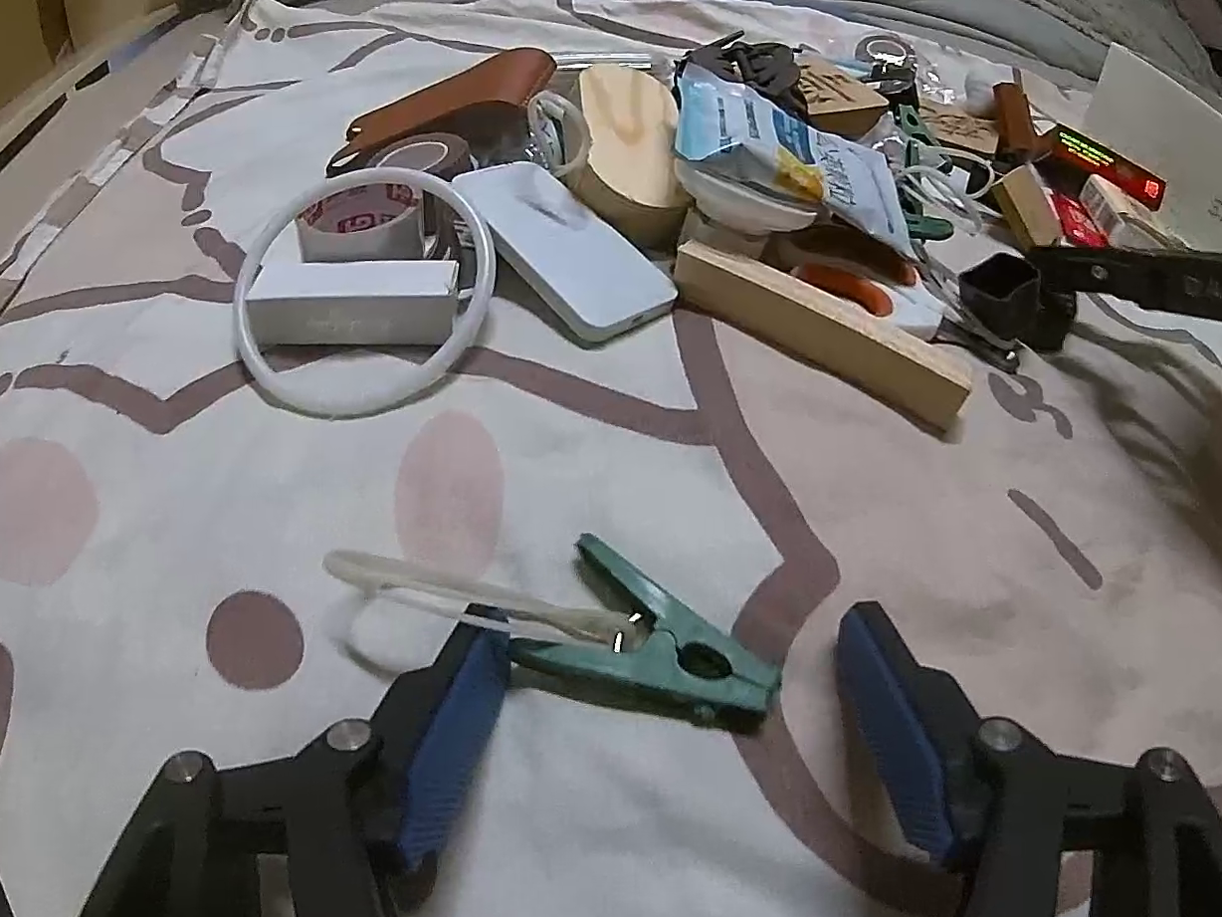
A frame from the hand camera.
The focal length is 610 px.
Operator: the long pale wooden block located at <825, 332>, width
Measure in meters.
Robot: Just about 0.021 m.
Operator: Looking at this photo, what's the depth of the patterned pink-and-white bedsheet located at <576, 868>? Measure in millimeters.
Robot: That's 86 mm.
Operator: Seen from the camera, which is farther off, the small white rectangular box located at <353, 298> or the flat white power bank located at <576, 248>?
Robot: The flat white power bank is the more distant one.
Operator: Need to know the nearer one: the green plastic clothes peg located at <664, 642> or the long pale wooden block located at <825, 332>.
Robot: The green plastic clothes peg is closest.
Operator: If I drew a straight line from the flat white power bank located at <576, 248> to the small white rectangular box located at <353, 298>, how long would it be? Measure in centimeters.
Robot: The distance is about 6.9 cm.
